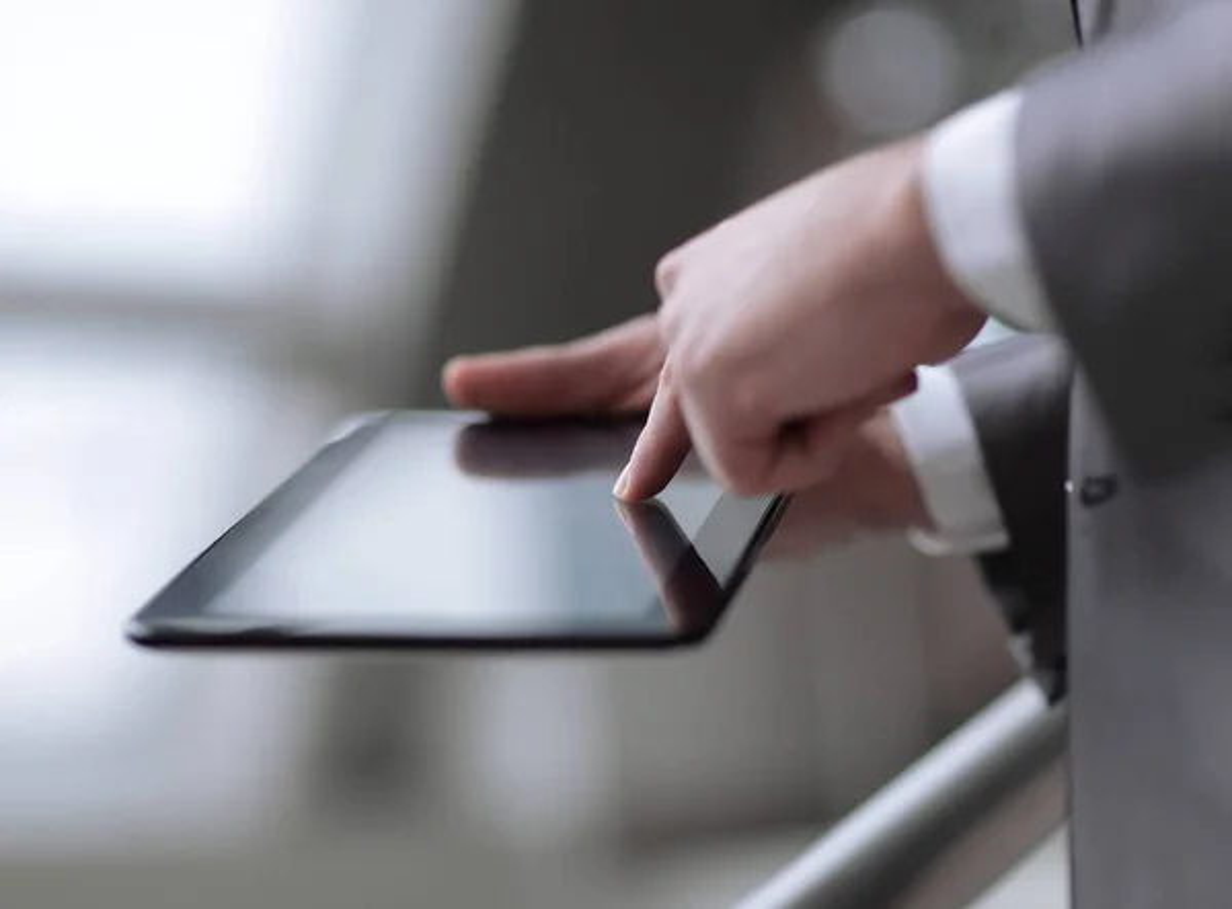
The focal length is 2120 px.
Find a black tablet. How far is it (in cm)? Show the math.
Location: (467, 548)
Edges: (128, 628), (768, 530)
Span in the image = √((768 - 128)² + (628 - 530)²) = 647 px
Real span ≈ 19.5 cm
Depth = focal length × real span / span in the image = 2120 × 19.5 / 647 = 63.9 cm
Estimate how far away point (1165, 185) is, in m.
0.612
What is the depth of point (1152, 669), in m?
0.729
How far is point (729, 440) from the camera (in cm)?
67.5
